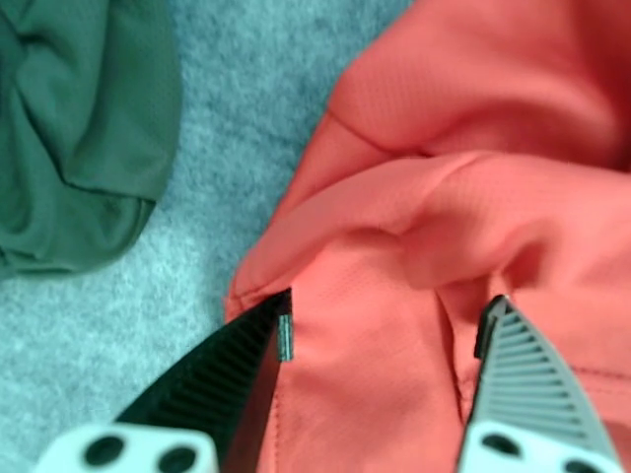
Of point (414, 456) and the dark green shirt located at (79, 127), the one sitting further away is point (414, 456).
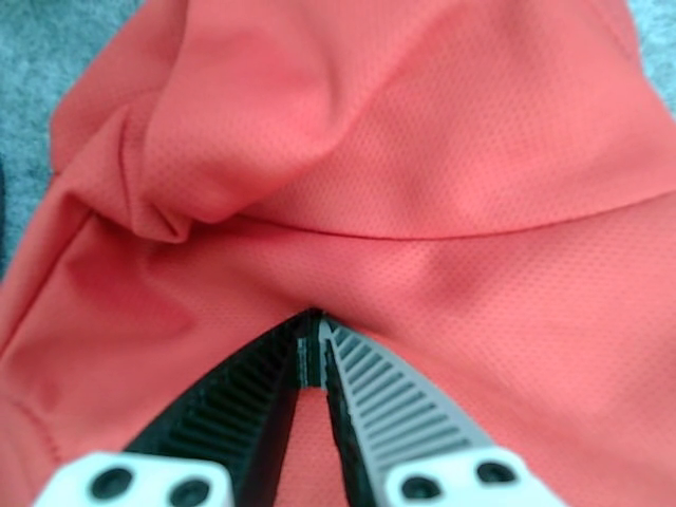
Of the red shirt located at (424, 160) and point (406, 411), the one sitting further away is the red shirt located at (424, 160).
